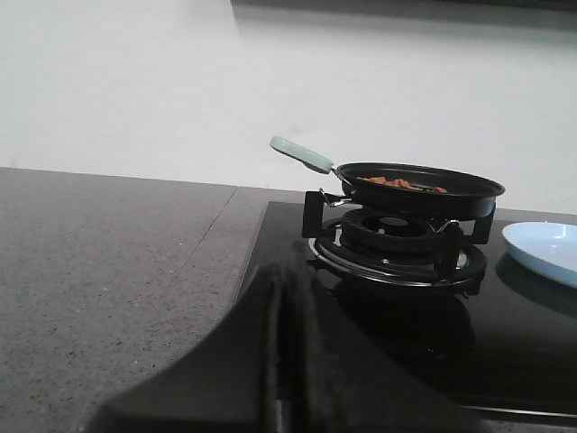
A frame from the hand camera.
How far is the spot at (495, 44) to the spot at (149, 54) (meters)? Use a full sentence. The 3D distance between the spot at (495, 44) and the spot at (149, 54) comes to 0.545 meters.
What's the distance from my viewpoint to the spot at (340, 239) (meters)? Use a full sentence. By my estimate, the spot at (340, 239) is 0.469 meters from the camera.
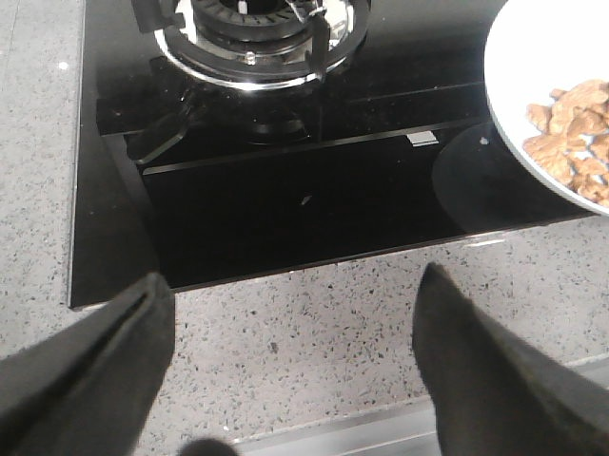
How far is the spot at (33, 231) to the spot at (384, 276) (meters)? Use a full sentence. The 3D distance between the spot at (33, 231) and the spot at (384, 276) comes to 0.220 meters.
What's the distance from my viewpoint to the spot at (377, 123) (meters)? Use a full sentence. By my estimate, the spot at (377, 123) is 0.349 meters from the camera.
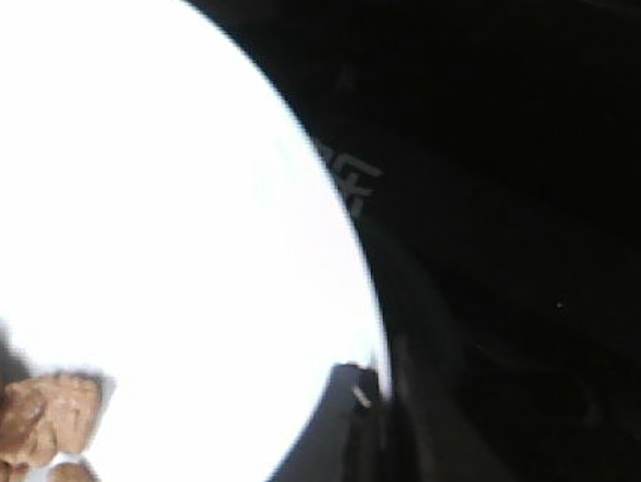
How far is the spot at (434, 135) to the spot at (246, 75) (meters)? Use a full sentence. The 3D distance between the spot at (434, 135) and the spot at (246, 75) comes to 0.088 meters.
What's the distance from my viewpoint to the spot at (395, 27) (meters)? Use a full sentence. By my estimate, the spot at (395, 27) is 0.205 meters from the camera.
